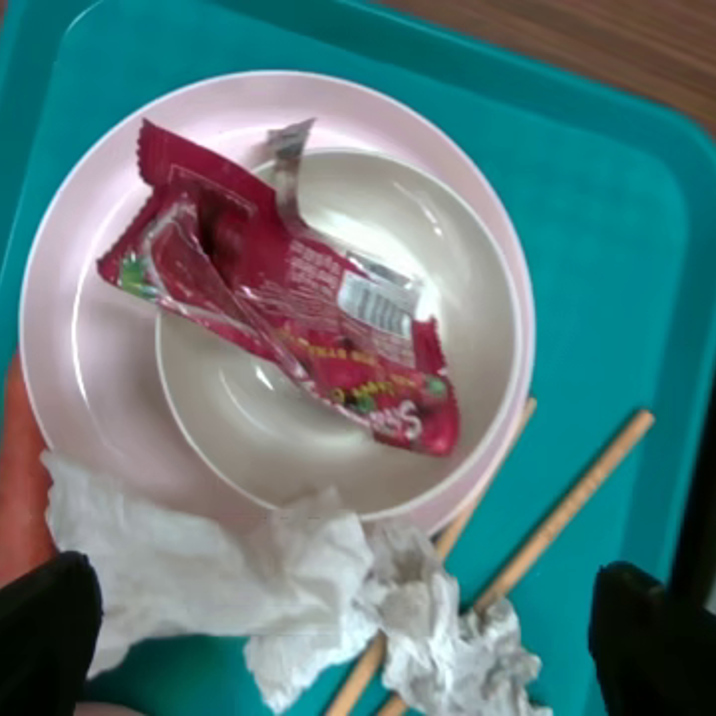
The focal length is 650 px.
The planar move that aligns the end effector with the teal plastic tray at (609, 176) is 0.114 m to the right and 0.020 m up.
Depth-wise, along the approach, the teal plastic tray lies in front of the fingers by 0.218 m.
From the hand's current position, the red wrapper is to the left.
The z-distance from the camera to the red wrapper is 0.202 m.
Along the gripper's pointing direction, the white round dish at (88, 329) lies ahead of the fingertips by 0.141 m.
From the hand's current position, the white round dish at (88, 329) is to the left.
